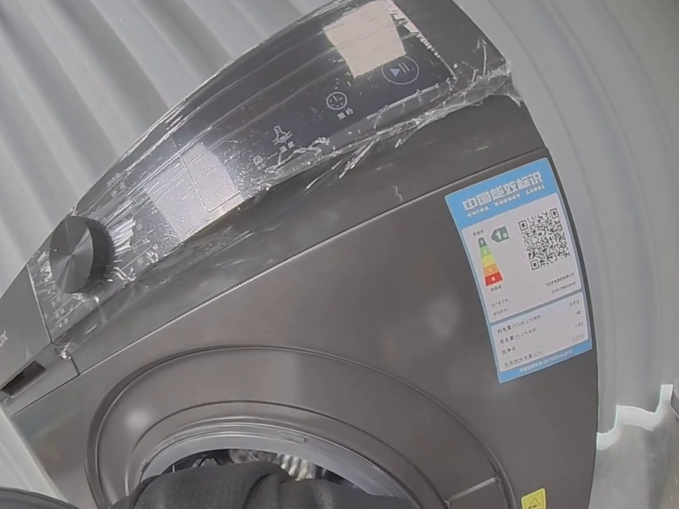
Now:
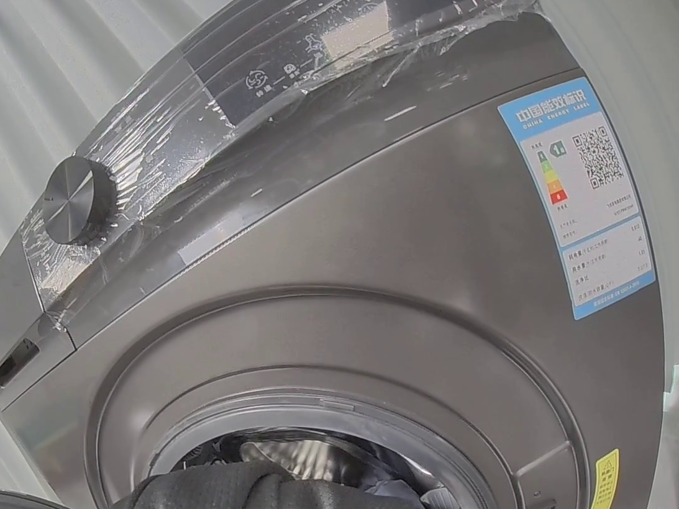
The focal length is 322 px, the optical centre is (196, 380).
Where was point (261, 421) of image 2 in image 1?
[232, 443]
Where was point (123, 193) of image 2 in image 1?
[117, 254]
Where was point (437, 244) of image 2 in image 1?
[376, 317]
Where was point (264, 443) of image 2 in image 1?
hidden
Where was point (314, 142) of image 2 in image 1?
[276, 227]
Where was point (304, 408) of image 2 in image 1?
[266, 436]
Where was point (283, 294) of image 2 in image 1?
[249, 348]
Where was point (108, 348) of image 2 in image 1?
[106, 376]
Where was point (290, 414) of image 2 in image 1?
[255, 440]
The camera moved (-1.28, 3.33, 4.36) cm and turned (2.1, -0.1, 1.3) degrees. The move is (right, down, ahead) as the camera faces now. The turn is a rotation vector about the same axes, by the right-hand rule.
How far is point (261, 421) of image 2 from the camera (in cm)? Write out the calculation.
Same point in image 1: (232, 443)
Lens distortion: small
With the camera's turn undone = (232, 443) rotated by (-2.1, 0.1, -1.3) degrees = (234, 455)
Parallax in y = 455 - 421 = 34 px
Pixels from centre = 455 - 380 = 75 px
Depth = (focal length * move down - pixels from centre * move ahead) / parallax = (322 * 3.33 - 75 * 4.36) / 34 = (1072.26 - 327) / 34 = 745.26 / 34 = 21.9 cm
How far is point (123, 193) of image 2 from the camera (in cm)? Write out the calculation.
Same point in image 1: (117, 254)
Lens distortion: too large to triangulate
Estimated depth ≈ 17.7 cm
